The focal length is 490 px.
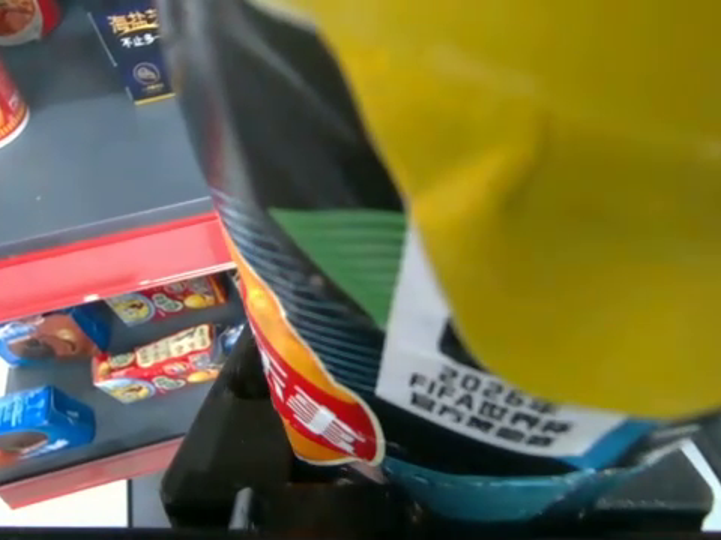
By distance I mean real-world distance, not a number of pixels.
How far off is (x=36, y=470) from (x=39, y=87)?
0.41m

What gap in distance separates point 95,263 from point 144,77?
0.427 feet

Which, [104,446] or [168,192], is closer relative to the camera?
[168,192]

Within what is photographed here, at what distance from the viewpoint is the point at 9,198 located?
295mm

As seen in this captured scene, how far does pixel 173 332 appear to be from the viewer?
0.59m

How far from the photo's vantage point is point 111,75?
0.35m

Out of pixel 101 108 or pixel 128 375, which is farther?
pixel 128 375

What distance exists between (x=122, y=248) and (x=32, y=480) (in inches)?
15.70

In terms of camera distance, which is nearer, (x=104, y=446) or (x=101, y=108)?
(x=101, y=108)

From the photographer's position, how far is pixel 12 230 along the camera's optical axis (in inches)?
11.09

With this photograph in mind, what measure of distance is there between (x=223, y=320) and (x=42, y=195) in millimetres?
316

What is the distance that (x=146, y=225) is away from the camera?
28.5cm

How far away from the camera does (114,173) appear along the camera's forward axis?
1.003ft

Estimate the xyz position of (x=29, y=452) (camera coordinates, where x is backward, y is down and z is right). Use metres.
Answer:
(-0.513, 0.194, -0.351)

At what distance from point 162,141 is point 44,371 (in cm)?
40.2

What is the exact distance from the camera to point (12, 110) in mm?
315

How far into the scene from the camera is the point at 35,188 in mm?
299

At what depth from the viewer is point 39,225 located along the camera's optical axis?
0.28 metres

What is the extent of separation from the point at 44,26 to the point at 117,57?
4.99 inches

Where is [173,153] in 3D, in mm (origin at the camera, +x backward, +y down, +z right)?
(-314, -74, -119)

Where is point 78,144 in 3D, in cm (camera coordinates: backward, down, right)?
(-31.9, -8.2, -18.3)
